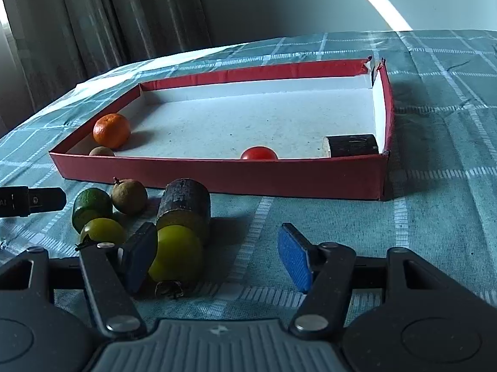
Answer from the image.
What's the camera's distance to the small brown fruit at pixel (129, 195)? 23.7 cm
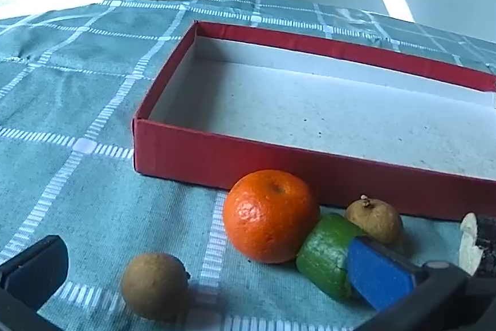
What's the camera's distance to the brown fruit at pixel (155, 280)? 14.7 cm
